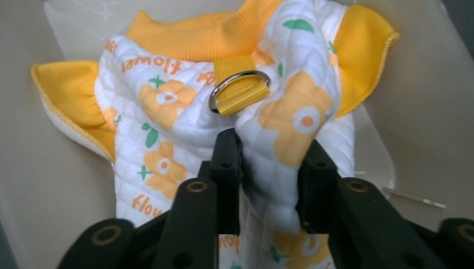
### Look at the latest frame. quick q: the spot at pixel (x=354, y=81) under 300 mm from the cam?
yes

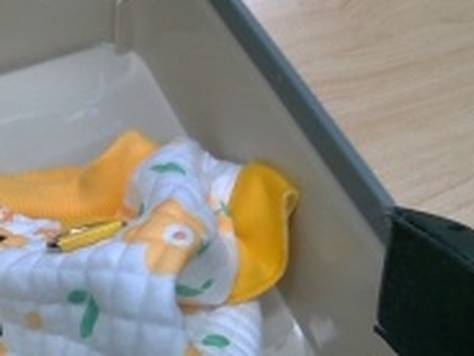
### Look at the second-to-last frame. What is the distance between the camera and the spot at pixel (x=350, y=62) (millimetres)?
129 mm

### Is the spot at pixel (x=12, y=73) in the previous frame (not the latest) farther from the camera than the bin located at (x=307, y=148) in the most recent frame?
no

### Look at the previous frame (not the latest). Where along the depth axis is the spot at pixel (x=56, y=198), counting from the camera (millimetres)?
114 mm

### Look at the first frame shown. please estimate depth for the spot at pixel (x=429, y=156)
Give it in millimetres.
125 mm

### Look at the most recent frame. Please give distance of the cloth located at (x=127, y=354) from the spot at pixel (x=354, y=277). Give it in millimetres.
94 mm

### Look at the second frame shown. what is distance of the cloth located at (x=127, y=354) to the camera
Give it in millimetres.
137 mm

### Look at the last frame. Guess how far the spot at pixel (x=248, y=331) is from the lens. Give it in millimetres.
195 mm

